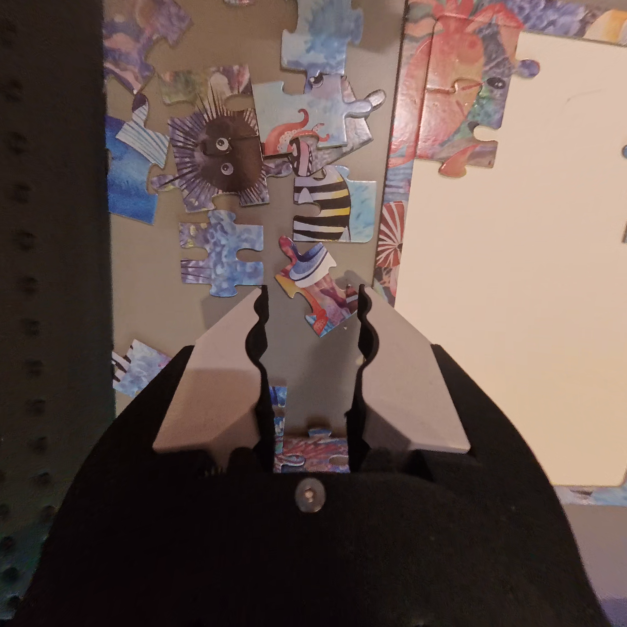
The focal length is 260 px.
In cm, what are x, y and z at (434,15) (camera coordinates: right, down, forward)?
(6.3, -15.6, 13.8)

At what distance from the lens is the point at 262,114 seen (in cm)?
14.1

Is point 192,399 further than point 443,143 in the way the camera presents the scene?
No

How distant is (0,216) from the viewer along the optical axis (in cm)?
12.5

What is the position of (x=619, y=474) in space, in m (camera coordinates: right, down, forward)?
(0.223, 0.117, 0.192)

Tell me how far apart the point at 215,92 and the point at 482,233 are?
16.9 cm

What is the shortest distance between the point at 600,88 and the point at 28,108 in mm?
294

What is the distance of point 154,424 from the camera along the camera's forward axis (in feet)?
0.216

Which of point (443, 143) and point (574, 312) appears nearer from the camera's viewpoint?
point (443, 143)

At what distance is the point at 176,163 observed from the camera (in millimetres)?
143

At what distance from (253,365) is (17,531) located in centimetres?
20.2

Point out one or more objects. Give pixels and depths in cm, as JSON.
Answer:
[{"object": "puzzle tray", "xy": [393, 190], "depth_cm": 15.2}]

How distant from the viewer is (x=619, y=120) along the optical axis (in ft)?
0.498

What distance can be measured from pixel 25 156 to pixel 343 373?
7.65 inches

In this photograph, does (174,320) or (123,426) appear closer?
(123,426)

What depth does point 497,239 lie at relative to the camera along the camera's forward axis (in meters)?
0.159

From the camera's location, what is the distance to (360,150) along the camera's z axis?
0.483 ft

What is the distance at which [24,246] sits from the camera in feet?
0.421
